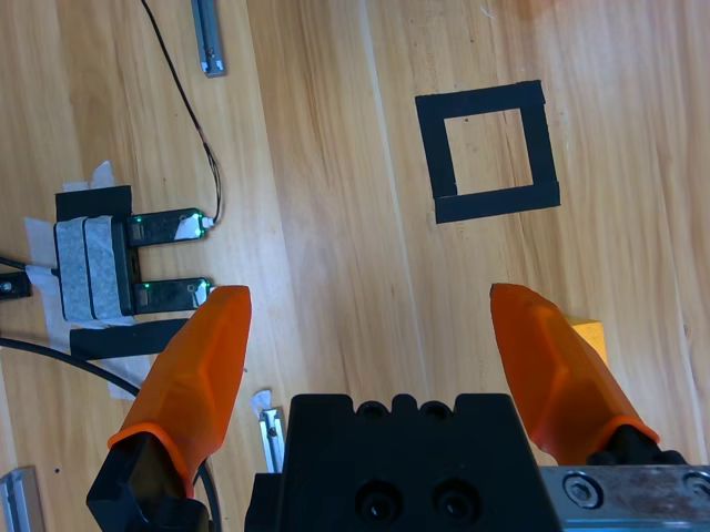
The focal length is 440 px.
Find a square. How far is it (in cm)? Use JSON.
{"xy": [496, 202], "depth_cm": 34.4}
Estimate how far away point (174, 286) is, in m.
0.321
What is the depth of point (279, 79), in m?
0.335
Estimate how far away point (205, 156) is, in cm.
33.2
